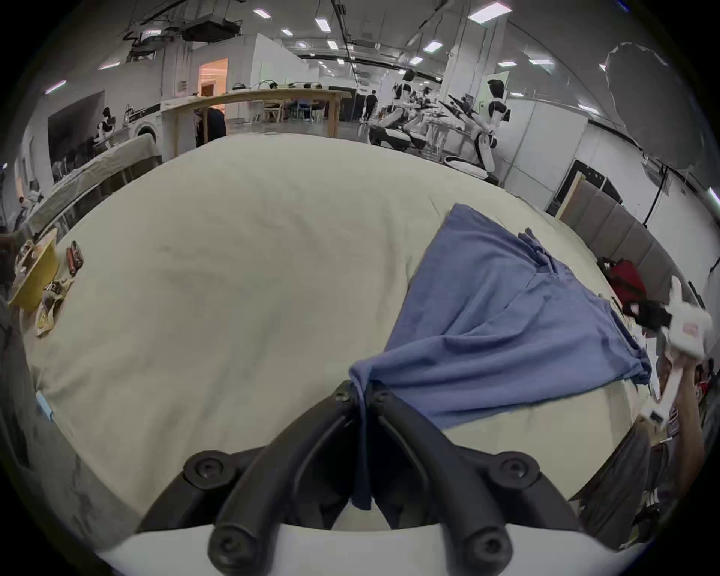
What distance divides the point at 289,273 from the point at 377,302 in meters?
0.086

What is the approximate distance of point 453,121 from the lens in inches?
104.95

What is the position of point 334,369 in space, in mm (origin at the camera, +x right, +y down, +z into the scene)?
(-18, 56, 140)

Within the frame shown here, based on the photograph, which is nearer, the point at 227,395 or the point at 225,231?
the point at 227,395

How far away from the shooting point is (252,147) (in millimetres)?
562

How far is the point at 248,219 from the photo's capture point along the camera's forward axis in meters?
0.250

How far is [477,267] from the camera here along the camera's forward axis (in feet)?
0.843

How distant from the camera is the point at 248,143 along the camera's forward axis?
62.1cm

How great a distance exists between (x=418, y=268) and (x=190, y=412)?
24.6 centimetres

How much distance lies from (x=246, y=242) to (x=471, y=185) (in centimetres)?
78.2

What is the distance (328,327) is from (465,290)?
16.1 centimetres

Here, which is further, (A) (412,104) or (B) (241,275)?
(A) (412,104)

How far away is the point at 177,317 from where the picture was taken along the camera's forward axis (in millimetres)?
136

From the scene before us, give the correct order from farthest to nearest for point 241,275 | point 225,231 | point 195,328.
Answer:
point 225,231 > point 241,275 > point 195,328

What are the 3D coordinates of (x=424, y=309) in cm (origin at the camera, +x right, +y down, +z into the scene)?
(6.1, 2.0, 19.6)

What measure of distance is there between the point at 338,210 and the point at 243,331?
222 millimetres

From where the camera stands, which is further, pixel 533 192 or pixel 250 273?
pixel 533 192

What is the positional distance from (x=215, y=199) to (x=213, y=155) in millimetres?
417

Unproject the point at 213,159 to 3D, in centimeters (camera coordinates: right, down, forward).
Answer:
(-42.8, -37.7, 45.2)

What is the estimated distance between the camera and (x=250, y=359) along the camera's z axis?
0.433 feet

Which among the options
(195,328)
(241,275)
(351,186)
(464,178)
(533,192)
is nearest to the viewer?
(195,328)

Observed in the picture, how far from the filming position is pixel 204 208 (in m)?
0.258

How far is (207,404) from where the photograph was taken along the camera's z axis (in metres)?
0.102
